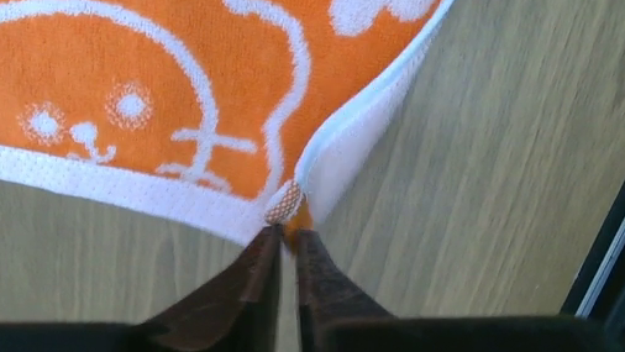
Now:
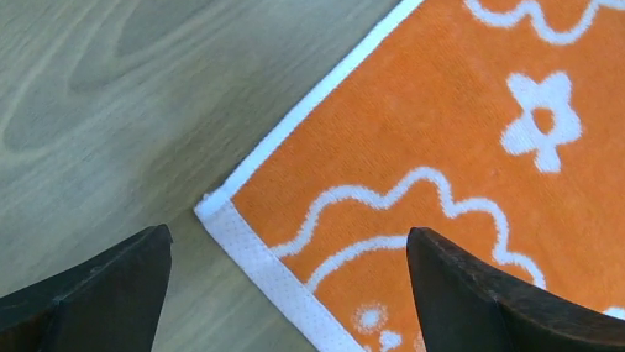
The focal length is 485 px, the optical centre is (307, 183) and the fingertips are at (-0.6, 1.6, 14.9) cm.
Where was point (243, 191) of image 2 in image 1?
out of view
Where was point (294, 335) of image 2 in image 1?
[3, 185]
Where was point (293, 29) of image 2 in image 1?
out of view
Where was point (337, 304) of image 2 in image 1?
[0, 132]
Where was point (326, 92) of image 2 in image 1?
out of view
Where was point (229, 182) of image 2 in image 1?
out of view
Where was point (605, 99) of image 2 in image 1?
out of view
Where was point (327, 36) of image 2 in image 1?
out of view
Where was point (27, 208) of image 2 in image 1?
out of view
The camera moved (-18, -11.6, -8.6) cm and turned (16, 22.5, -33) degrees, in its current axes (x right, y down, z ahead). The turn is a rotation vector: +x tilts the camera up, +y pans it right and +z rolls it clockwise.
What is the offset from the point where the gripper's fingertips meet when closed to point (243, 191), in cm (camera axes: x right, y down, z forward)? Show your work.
Match in image 1: out of view, so can't triangulate
Depth ≈ 20.9 cm
Right of the camera = (x − centre x) × depth / focal length = (243 − 307) × 20.9 / 485 = -2.8 cm
Down from the camera = (y − centre y) × depth / focal length = (191 − 183) × 20.9 / 485 = 0.3 cm
From the fingertips = (right, down, depth) − fingertips = (-2.8, 0.3, 20.9) − (-0.6, 1.6, 14.9) = (-2.2, -1.3, 6.0) cm
Is that point where the fingertips would close? no
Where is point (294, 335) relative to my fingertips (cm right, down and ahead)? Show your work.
Match in image 1: (3, 185)
Lens distortion: small
With the camera's turn undone = (3, 185) rotated by (-16, -22.5, 33) degrees = (-317, 39)
Parallax in x = -317 − 294 = -611 px
Pixels from centre = -317 − 307 = -624 px
Depth = (focal length × move right − pixels from centre × move ahead) / parallax = (485 × (-18) − (-624) × (-8.6)) / (-611) = (-8730 − 5366.4) / (-611) = -14096.4 / (-611) = 23.1 cm
Right of the camera = (x − centre x) × depth / focal length = (294 − 307) × 23.1 / 485 = -0.6 cm
Down from the camera = (y − centre y) × depth / focal length = (335 − 183) × 23.1 / 485 = 7.2 cm
From the fingertips = (right, down, depth) − fingertips = (-0.6, 7.2, 23.1) − (-0.6, 1.6, 14.9) = (0.0, 5.6, 8.2) cm
Is that point where the fingertips would close? no
